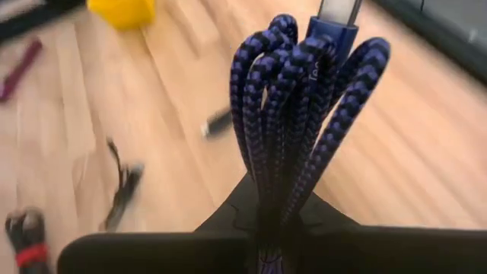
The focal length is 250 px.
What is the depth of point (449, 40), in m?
0.347
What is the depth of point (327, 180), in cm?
30.6
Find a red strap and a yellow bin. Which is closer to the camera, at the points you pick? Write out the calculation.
Red strap: pixel (34, 253), depth: about 31.4 cm
Yellow bin: pixel (127, 14), depth: about 48.1 cm
Depths: 31.4 < 48.1
Closer: red strap
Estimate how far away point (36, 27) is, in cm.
57.9
